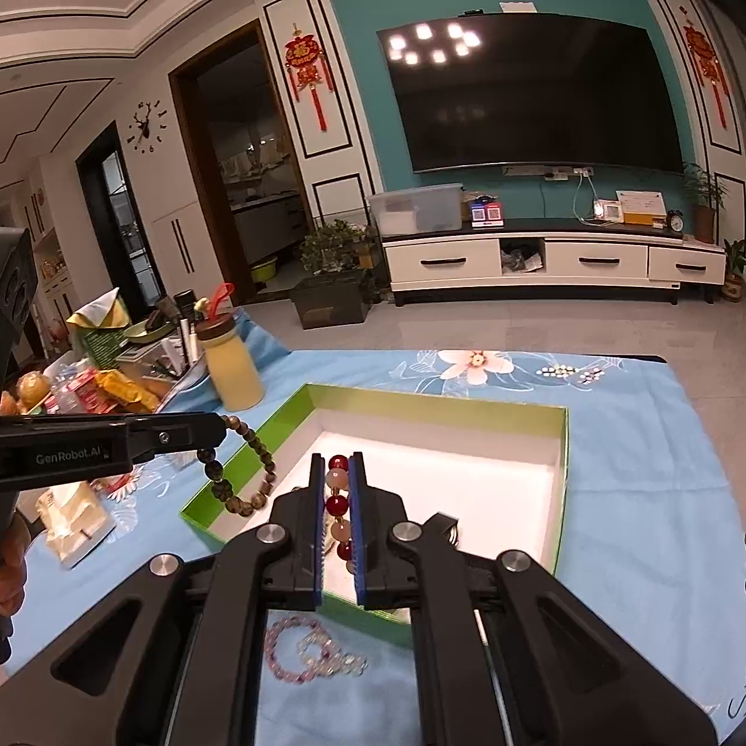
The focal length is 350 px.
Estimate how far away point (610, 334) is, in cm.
120.9
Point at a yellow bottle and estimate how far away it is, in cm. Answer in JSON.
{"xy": [234, 376], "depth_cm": 50.2}
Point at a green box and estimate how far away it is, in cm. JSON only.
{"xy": [317, 407], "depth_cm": 40.6}
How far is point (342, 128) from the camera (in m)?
1.716
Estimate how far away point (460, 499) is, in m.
0.291
